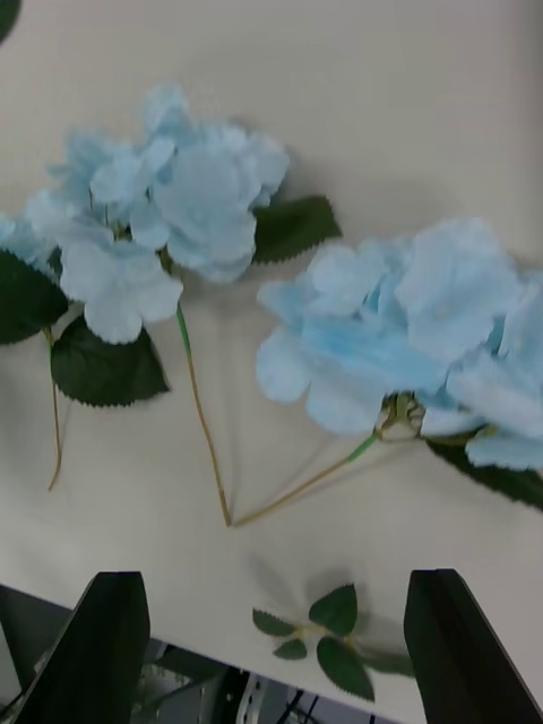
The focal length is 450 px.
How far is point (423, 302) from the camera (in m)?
0.180
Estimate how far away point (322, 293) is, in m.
0.223
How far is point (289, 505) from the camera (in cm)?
33.9
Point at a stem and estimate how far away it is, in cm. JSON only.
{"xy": [223, 499], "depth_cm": 37.2}
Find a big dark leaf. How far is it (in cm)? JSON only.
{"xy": [82, 365], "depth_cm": 36.9}
